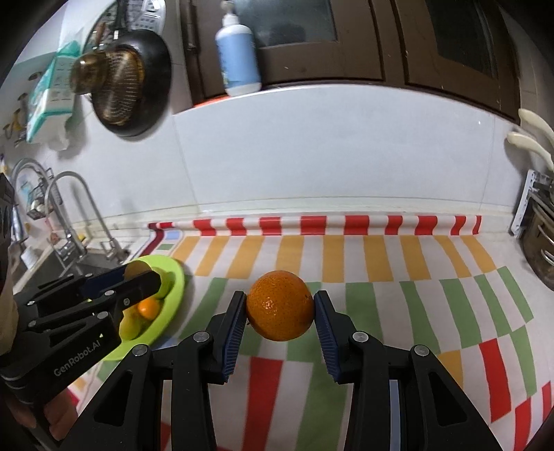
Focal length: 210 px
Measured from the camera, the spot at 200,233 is 41.7 cm away.
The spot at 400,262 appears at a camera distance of 28.6 cm.
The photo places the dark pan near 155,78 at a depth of 22.9 cm.
